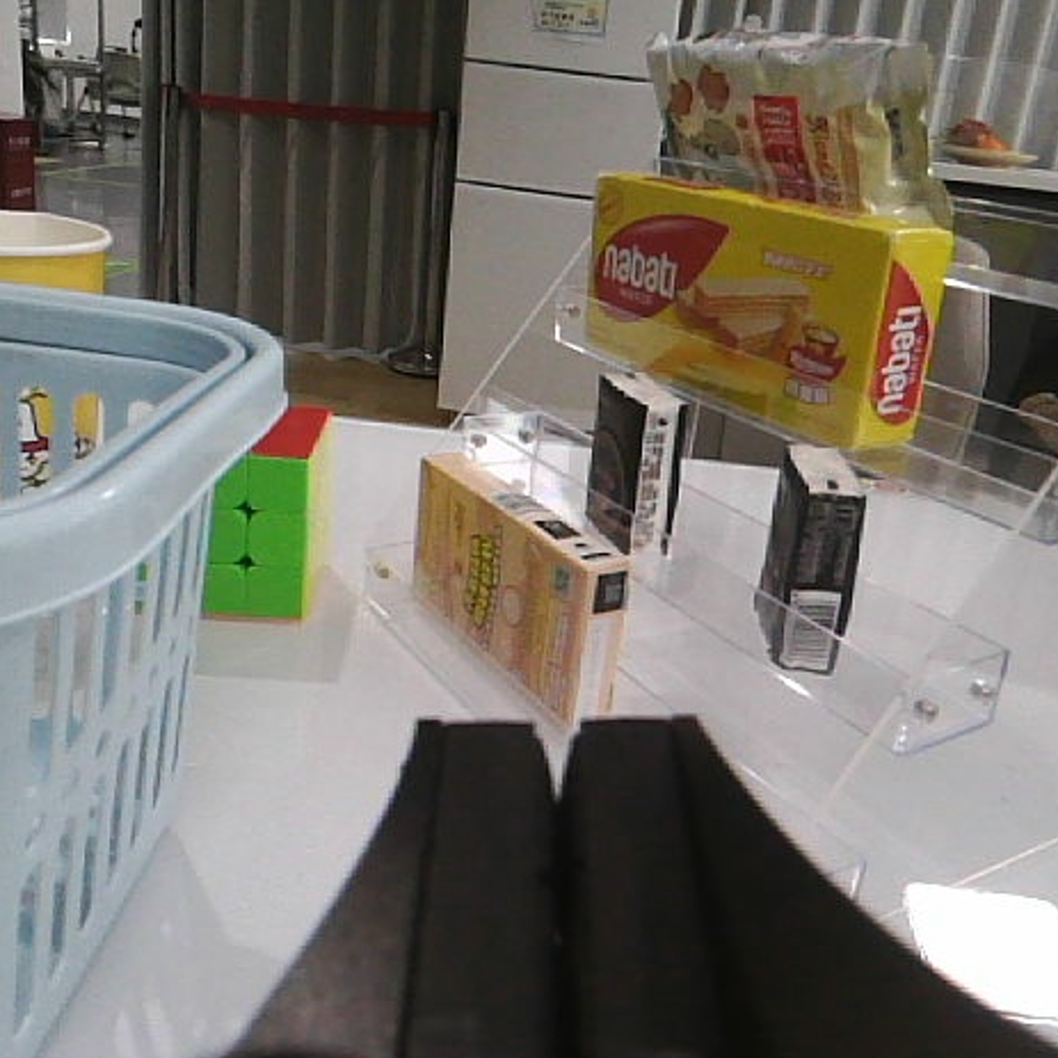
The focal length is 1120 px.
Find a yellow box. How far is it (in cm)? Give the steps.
Pixel: (789, 309)
Endpoints: (740, 406), (777, 200)
Size in pixels = √((777 − 740)² + (406 − 200)²) = 209 px
True size ≈ 9.2 cm
Depth = focal length × true size / size in pixels = 1120 × 9.2 / 209 = 49.3 cm
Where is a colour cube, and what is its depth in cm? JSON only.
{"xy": [273, 501], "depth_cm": 55.5}
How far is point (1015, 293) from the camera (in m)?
0.44
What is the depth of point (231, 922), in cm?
38.3
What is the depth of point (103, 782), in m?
0.32
